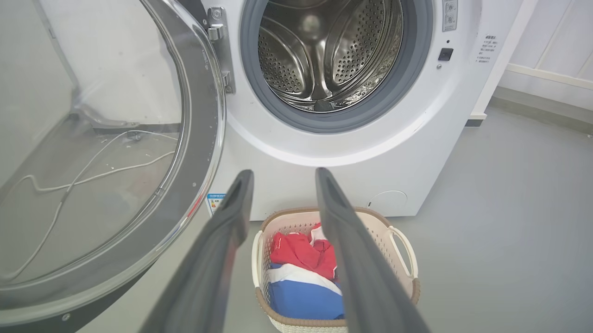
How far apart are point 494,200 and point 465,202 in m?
0.109

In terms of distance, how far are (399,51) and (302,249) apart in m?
0.449

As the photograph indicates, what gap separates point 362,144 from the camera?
52.4 cm

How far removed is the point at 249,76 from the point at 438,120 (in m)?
0.398

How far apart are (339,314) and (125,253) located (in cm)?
33.7

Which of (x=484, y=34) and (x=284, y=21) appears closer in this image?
(x=484, y=34)

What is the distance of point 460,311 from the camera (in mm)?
492

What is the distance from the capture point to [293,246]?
49.5cm

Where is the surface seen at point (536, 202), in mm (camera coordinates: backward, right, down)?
(-753, 851, 151)

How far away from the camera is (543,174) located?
87.3 centimetres

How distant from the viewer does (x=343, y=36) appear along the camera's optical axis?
743 millimetres

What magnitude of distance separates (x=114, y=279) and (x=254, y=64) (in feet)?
1.213

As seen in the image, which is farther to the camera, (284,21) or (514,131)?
(514,131)

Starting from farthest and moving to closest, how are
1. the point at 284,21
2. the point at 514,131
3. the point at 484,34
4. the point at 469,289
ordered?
the point at 514,131
the point at 284,21
the point at 469,289
the point at 484,34

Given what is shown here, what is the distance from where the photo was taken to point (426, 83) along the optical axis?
44.5 centimetres

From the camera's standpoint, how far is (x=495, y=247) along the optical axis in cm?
62.2

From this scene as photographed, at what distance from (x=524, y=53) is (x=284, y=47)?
1.682 m

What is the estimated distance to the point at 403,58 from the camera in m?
0.435

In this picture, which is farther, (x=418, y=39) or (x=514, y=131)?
(x=514, y=131)

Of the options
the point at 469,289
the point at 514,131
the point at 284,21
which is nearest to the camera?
the point at 469,289

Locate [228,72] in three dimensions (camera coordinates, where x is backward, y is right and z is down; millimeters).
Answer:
(-412, -120, -159)

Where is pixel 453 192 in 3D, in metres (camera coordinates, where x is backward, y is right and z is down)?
(-0.803, 0.572, 0.116)

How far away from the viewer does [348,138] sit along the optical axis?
0.515 metres
